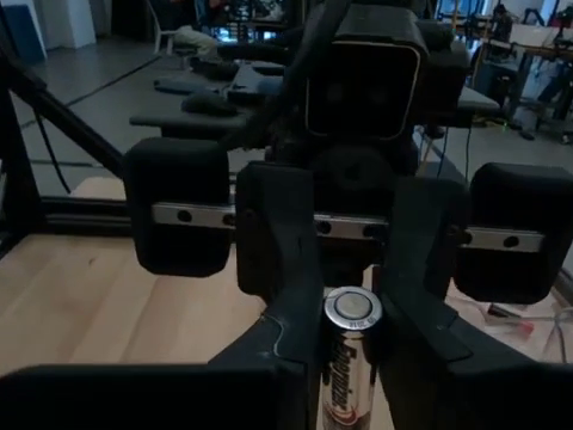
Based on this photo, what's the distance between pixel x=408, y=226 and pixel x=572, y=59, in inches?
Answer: 181.0
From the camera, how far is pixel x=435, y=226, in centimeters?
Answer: 13.4
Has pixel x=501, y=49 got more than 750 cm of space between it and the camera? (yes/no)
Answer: no
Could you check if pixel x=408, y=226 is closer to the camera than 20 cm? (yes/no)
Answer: yes
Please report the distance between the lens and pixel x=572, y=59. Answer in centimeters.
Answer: 354.6
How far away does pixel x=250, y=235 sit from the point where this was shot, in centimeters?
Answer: 15.1
